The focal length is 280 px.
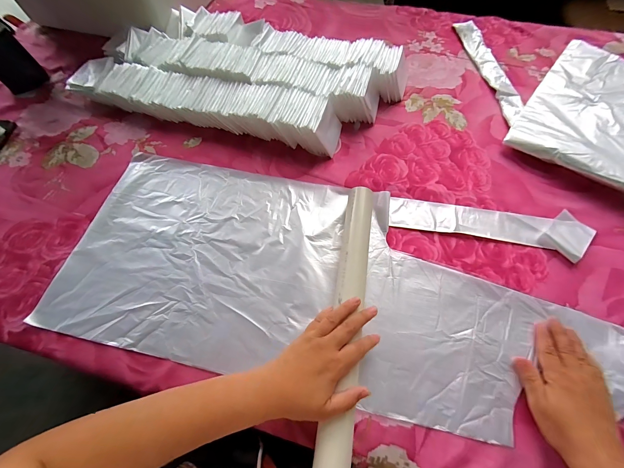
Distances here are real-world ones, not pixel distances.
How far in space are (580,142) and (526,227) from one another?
7.58 inches

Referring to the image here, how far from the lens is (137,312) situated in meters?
0.38

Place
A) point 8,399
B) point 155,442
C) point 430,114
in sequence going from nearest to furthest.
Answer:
point 155,442, point 430,114, point 8,399

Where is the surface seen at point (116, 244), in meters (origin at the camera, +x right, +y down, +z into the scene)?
(-0.299, 0.016, 0.422)

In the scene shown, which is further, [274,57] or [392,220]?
[274,57]

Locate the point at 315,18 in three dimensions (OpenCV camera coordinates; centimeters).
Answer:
(0.9, -52.8, 67.6)

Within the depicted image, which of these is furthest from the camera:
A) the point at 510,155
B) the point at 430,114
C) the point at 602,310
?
the point at 430,114

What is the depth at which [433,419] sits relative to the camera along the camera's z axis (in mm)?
320

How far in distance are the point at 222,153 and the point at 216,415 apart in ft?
1.33

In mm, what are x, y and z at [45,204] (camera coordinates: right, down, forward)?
(-426, -48, 440)

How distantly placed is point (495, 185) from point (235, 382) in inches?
19.07

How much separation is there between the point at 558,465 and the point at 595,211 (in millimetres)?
363

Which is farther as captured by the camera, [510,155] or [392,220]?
[510,155]

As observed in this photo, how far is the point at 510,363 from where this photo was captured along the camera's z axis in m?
0.34

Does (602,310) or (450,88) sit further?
(450,88)

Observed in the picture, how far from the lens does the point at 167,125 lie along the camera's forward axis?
0.53 meters

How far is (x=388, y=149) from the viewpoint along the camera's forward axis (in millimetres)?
501

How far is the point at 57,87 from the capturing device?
55.4cm

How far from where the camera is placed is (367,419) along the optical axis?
322 millimetres

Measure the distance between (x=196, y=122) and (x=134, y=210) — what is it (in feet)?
0.64

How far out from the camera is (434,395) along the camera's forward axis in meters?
0.33

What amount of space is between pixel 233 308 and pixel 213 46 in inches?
20.01

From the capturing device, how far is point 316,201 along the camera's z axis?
45.6 centimetres
